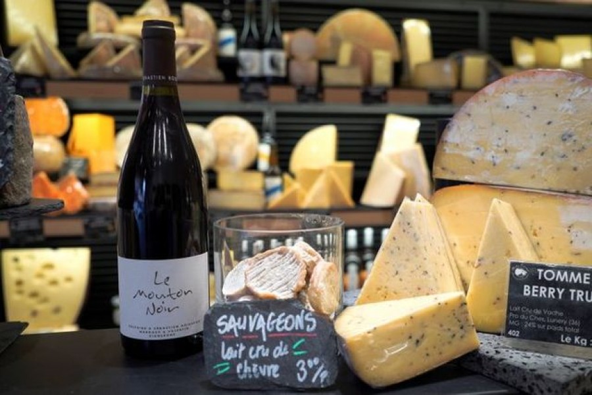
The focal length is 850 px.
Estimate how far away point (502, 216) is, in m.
0.782
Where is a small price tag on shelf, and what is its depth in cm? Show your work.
Position in the image: (269, 346)
Edge pixels: (203, 340), (336, 353)
Apparent size = √((336 - 203)² + (353 - 340)²) = 134 px
True size ≈ 10.8 cm
Depth = focal length · true size / apparent size = 850 · 10.8 / 134 = 68.5 cm
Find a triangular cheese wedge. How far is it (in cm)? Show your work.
Position in the image: (496, 266)
Edge pixels: (482, 330), (510, 204)
Apparent size = √((510 - 482)² + (330 - 204)²) = 129 px
True size ≈ 12.0 cm
Depth = focal length · true size / apparent size = 850 · 12.0 / 129 = 79.1 cm
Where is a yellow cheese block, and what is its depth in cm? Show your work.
Position in the image: (404, 336)
Edge pixels: (341, 349), (471, 324)
Apparent size = √((471 - 341)² + (349 - 324)²) = 132 px
True size ≈ 11.0 cm
Depth = focal length · true size / apparent size = 850 · 11.0 / 132 = 70.8 cm
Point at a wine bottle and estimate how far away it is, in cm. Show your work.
Position in the image: (162, 218)
Edge pixels: (159, 20), (164, 357)
Apparent size = √((164 - 159)² + (357 - 20)²) = 337 px
True size ≈ 30.4 cm
Depth = focal length · true size / apparent size = 850 · 30.4 / 337 = 76.7 cm
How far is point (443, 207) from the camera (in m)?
0.847
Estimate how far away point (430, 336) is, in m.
0.709
